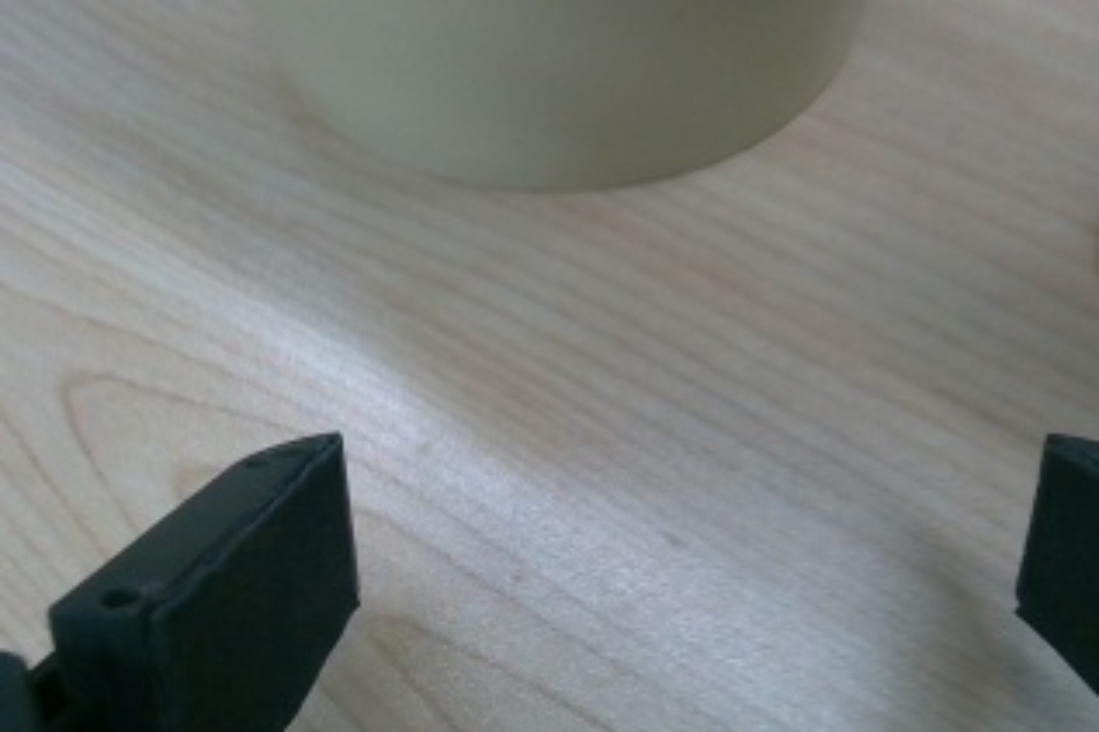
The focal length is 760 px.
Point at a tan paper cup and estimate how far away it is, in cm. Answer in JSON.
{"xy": [514, 95], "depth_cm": 12.5}
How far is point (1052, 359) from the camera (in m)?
0.128
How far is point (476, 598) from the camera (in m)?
0.108
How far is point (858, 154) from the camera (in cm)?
14.9
